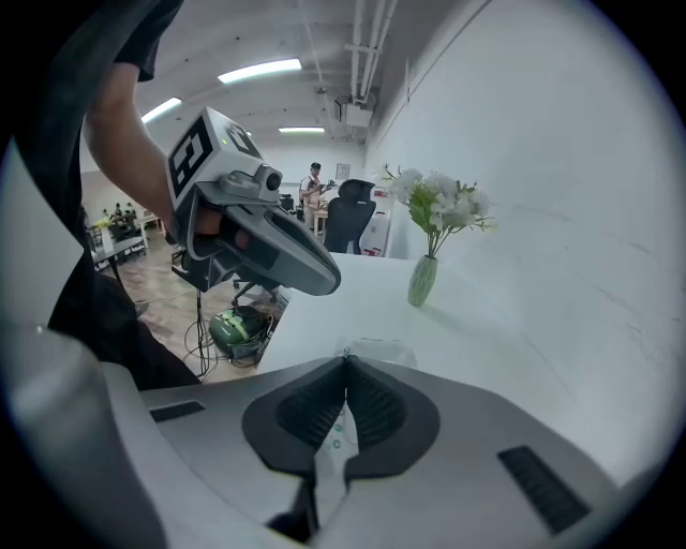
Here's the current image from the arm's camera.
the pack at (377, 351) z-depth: 0.22 metres
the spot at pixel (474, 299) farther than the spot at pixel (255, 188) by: 0.33 metres
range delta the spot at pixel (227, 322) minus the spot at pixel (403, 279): 0.49 metres
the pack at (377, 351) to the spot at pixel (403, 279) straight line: 0.39 metres
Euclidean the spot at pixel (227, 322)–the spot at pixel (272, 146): 5.73 metres
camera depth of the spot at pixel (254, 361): 1.09 metres
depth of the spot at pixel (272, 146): 4.18 metres
